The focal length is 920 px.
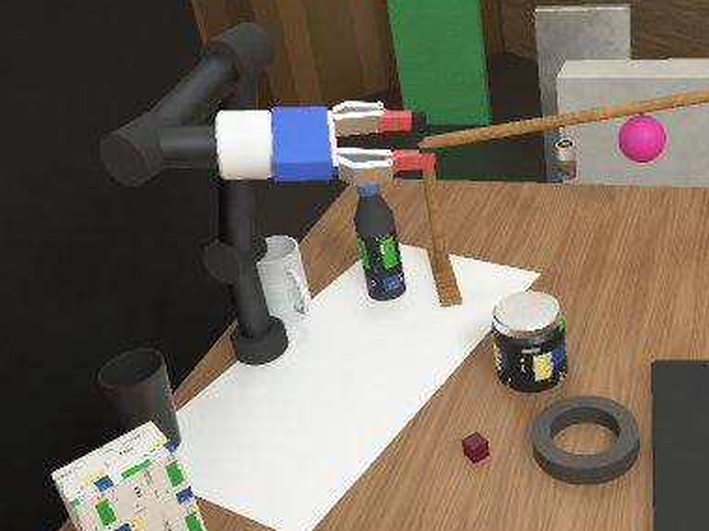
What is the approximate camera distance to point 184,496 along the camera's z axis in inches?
34.56

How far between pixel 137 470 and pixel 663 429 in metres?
0.535

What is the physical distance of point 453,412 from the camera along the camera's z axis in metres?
1.073

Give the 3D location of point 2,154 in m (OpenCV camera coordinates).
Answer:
(-0.454, -0.147, 1.268)

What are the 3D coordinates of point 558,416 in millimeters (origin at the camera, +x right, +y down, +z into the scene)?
(226, 167, 998)

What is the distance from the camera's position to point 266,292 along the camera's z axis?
50.01 inches

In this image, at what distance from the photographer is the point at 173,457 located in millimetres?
855

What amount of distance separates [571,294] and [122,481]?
2.143ft

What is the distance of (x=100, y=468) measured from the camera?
85.3cm

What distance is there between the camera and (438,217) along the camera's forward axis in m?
1.272

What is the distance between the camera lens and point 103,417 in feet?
4.870

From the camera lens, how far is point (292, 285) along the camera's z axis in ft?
4.167

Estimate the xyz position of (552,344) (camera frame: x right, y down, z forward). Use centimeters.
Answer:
(22.9, 9.2, 103.8)

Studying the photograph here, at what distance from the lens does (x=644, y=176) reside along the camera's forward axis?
2.475m
